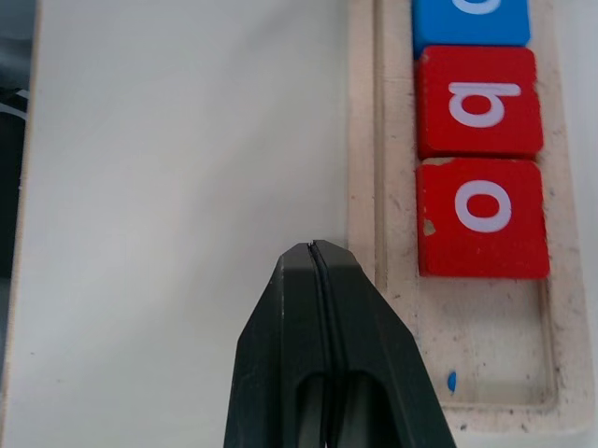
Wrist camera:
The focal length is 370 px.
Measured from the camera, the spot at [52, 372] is 10.7 centimetres away.
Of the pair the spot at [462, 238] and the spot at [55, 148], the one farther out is the spot at [55, 148].
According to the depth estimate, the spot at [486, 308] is 9.8 centimetres from the camera.
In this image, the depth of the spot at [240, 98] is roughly 11.8 centimetres.
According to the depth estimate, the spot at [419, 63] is 10.4 centimetres from the camera.
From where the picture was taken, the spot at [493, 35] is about 10.0 centimetres away.
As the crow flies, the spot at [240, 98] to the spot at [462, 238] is 7.8 centimetres.
